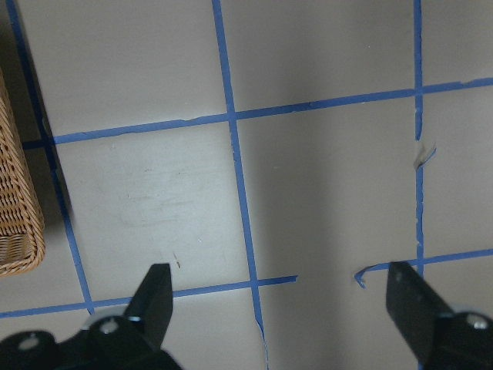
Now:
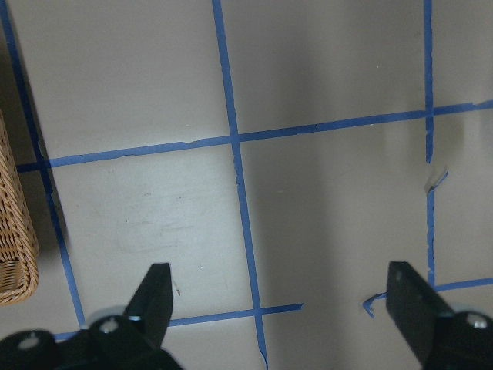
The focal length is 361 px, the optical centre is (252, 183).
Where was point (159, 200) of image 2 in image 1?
[159, 175]
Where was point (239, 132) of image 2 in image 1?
[236, 110]
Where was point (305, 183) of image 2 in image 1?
[299, 160]
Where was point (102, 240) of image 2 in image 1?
[104, 215]
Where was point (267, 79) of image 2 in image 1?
[263, 58]
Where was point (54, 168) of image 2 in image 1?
[58, 145]
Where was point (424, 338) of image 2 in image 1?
on the gripper
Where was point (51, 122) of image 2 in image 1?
[54, 100]
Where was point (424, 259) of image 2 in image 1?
[413, 232]
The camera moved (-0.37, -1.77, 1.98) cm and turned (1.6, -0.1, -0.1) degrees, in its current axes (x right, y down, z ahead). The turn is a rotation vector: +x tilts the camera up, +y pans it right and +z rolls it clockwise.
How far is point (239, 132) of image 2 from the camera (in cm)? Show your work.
In image 1: (236, 110)
Lens distortion: small
Corrected for the turn = (236, 110) rotated by (-1.6, 0.1, 0.1) degrees = (237, 120)
Parallax in y = 120 - 132 = -12 px
Pixels from centre = 120 - 183 = -63 px
Depth = (focal length * move down - pixels from centre * move ahead) / parallax = (361 * (-1.77) - (-63) * 1.98) / (-12) = (-638.97 - (-124.74)) / (-12) = -514.23 / (-12) = 42.9 cm
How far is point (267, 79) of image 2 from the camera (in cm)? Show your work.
In image 1: (263, 58)
Lens distortion: small
Corrected for the turn = (263, 58) rotated by (-1.6, 0.1, 0.1) degrees = (264, 69)
Parallax in y = 69 - 79 = -10 px
Pixels from centre = 69 - 183 = -114 px
Depth = (focal length * move down - pixels from centre * move ahead) / parallax = (361 * (-1.77) - (-114) * 1.98) / (-10) = (-638.97 - (-225.72)) / (-10) = -413.25 / (-10) = 41.3 cm
